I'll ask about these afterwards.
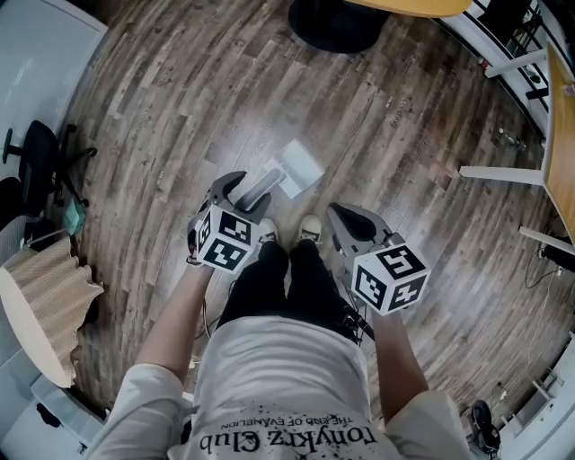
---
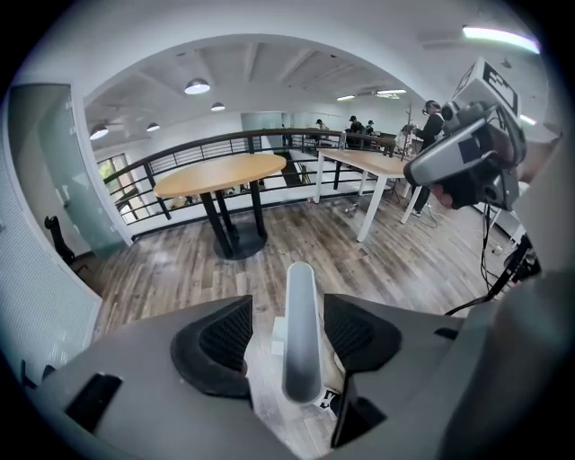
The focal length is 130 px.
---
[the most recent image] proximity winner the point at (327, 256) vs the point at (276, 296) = point at (276, 296)
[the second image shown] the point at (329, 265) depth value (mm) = 1119
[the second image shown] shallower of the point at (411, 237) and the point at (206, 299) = point at (206, 299)
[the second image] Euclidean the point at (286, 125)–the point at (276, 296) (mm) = 7655
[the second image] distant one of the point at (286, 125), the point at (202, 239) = point at (286, 125)
